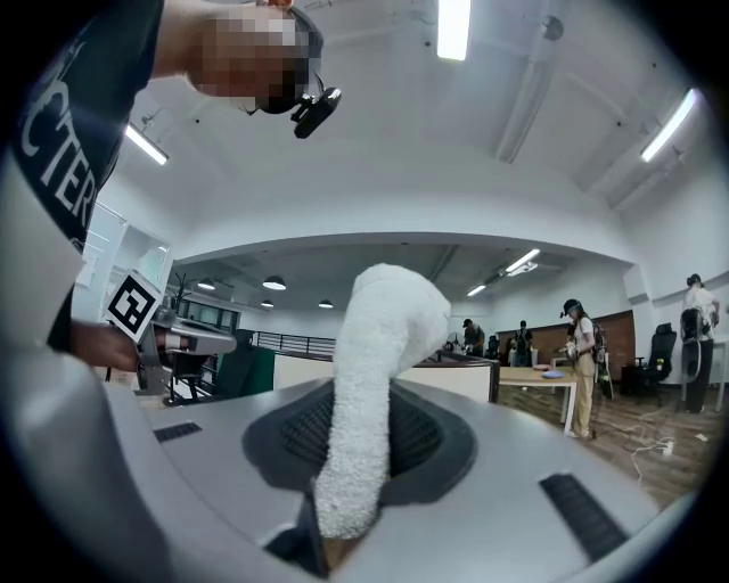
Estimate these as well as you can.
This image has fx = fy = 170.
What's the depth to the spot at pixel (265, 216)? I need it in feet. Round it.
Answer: 6 ft
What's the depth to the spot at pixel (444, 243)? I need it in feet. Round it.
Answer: 6 ft
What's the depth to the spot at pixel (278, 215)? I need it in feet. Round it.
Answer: 6 ft
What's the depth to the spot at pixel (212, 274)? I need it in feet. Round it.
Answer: 17 ft
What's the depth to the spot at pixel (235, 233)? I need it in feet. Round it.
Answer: 6 ft
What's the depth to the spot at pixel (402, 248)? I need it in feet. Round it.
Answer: 15 ft
